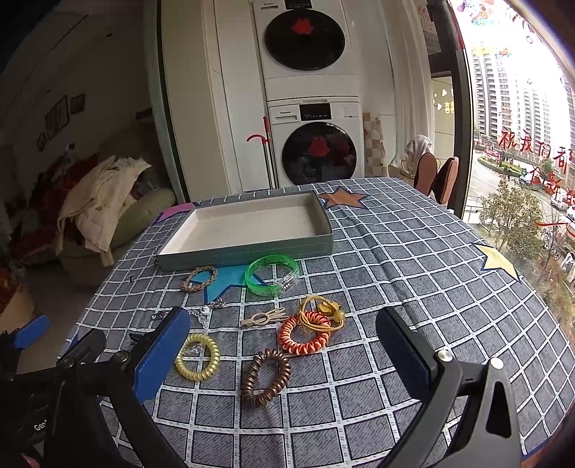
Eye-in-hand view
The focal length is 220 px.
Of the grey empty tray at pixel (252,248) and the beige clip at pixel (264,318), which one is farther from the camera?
The grey empty tray
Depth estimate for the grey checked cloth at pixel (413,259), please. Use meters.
Approx. 0.296 metres
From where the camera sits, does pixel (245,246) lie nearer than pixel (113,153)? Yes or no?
Yes
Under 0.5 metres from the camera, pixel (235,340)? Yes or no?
Yes
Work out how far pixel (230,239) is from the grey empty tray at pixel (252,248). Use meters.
Approx. 0.102 metres
